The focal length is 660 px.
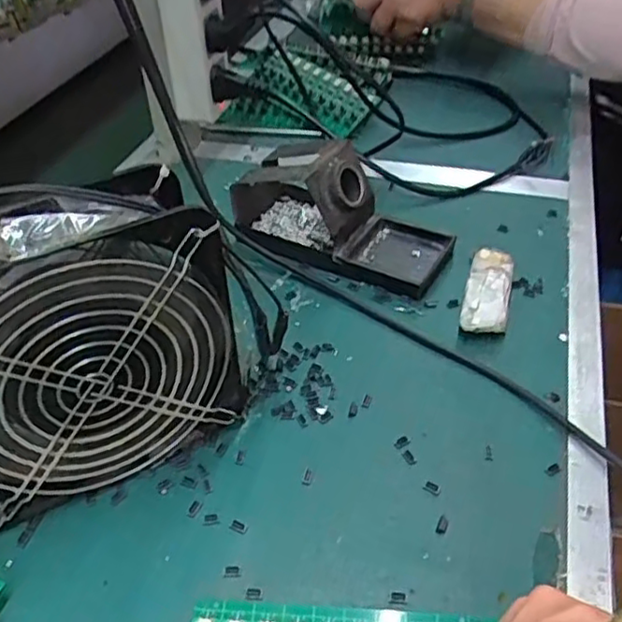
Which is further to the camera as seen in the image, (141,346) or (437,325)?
(437,325)

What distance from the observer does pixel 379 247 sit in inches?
19.61

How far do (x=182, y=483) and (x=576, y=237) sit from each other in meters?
0.35

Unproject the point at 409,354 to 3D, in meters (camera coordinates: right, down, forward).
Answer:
(0.064, 0.028, 0.427)

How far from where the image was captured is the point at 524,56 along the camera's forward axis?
680 mm

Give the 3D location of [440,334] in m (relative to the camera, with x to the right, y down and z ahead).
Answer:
(0.086, 0.016, 0.438)

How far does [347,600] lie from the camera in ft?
1.01

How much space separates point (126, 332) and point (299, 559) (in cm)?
13.9

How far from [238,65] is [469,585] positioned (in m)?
0.63

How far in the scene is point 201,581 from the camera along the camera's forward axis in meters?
0.32

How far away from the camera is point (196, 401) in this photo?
1.170ft

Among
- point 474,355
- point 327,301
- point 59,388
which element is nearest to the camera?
point 59,388

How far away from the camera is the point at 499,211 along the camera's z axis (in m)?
0.55

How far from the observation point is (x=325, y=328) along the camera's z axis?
44.3cm

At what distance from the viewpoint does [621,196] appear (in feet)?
3.27

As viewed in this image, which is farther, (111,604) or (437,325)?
(437,325)

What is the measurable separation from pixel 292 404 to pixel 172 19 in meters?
0.34

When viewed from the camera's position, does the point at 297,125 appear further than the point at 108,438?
Yes

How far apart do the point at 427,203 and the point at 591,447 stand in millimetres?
264

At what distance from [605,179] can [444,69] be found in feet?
1.16

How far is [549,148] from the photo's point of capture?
0.60 metres

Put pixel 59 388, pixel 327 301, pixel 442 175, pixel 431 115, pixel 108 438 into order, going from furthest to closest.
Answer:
pixel 431 115, pixel 442 175, pixel 327 301, pixel 108 438, pixel 59 388

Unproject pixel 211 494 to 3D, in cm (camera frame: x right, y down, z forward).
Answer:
(-5.3, 9.8, 35.1)
